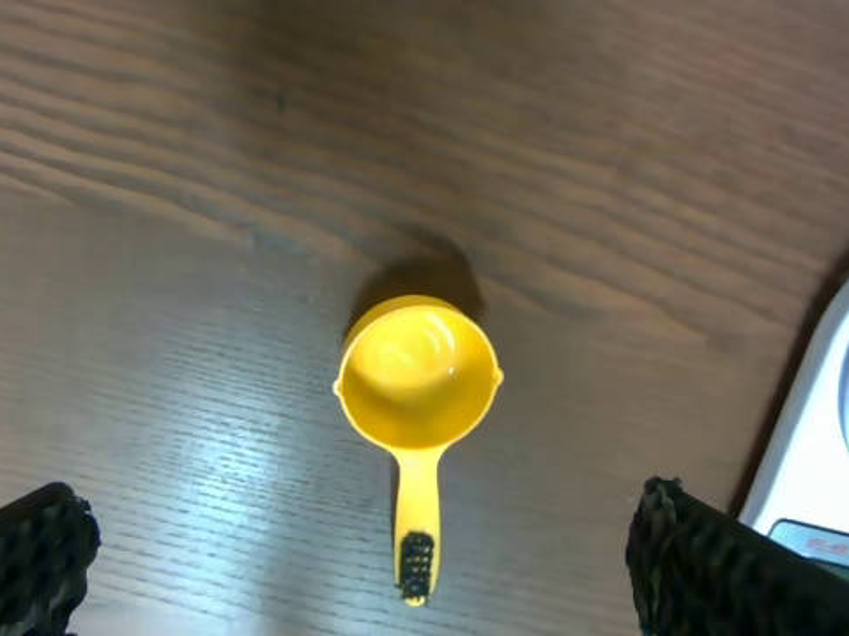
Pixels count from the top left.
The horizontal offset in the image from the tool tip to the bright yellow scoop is 2.4cm right.
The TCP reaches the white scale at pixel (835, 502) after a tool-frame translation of 22.3cm right, 12.6cm down and 13.4cm forward.
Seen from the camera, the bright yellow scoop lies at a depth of 25.9cm.
